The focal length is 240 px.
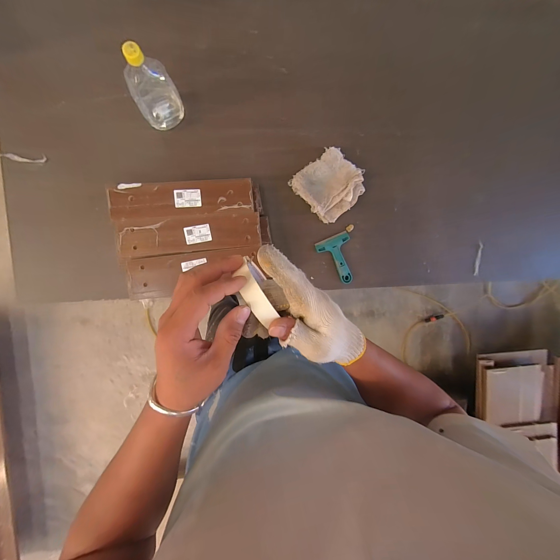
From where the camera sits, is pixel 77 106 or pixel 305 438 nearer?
pixel 305 438

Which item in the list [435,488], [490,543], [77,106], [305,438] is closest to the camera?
[490,543]

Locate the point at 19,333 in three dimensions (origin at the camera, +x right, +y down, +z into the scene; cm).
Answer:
(-128.5, 26.3, 118.4)

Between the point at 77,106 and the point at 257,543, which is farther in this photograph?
the point at 77,106

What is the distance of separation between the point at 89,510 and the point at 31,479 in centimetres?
161.7

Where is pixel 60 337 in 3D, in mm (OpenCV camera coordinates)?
(-1116, 293, 1219)

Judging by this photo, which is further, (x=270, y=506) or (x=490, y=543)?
(x=270, y=506)

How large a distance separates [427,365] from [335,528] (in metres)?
1.559

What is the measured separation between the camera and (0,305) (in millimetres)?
1150

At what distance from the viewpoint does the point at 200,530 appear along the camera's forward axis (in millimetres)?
203

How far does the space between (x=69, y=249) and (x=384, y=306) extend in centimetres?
142.5

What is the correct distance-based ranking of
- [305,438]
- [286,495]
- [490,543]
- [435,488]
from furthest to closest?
[305,438]
[286,495]
[435,488]
[490,543]

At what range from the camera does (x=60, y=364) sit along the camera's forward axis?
4.002ft

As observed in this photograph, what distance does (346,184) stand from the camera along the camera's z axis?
66.1cm

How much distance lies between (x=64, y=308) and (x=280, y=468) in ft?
4.733

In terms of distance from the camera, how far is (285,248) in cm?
67.4

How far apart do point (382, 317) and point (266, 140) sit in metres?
1.180

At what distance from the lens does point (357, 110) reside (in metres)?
0.694

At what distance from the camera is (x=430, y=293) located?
1407 mm

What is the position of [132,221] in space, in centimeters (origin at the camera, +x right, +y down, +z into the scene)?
(-34.2, -13.6, 55.8)

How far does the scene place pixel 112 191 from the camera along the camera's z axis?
1.800 ft

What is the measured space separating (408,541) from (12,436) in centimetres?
184.9

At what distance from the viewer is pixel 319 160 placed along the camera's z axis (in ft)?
2.134
